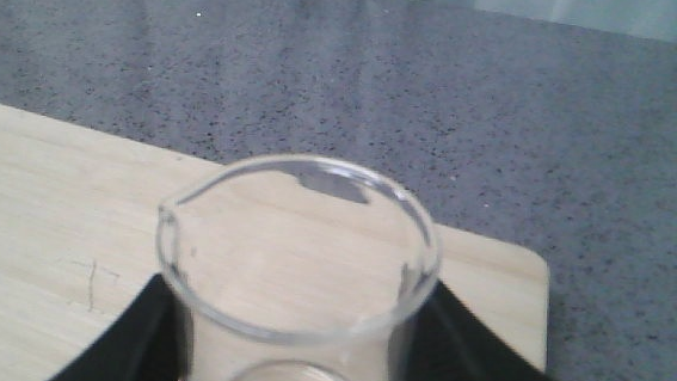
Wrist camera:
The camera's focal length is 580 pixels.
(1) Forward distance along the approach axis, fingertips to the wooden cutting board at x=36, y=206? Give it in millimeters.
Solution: 83 mm along the approach axis.
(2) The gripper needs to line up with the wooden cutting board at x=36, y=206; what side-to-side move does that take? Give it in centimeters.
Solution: It comes to 8.8 cm to the left.
